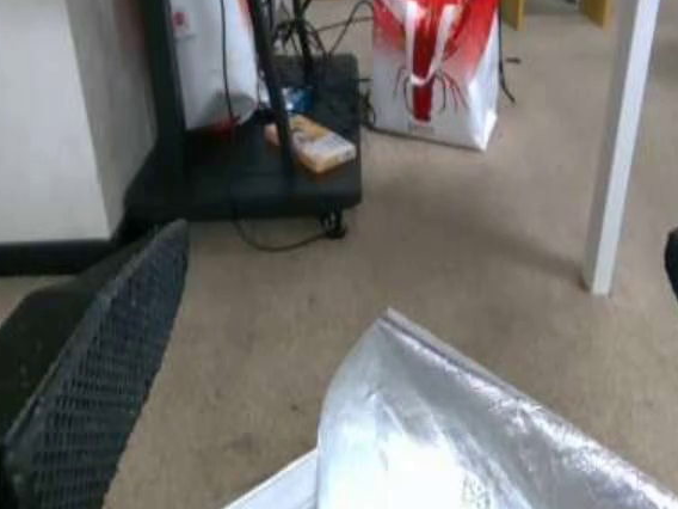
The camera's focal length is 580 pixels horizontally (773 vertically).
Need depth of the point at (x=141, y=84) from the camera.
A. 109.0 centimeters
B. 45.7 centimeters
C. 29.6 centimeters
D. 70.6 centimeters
A.
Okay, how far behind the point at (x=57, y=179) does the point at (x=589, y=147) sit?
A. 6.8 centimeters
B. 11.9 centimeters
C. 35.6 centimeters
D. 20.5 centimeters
C.
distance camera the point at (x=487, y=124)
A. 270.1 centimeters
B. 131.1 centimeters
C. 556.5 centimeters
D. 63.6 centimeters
B.
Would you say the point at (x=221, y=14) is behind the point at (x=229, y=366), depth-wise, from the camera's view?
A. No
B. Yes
B.
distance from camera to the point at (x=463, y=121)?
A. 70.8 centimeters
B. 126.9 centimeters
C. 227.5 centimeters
B.
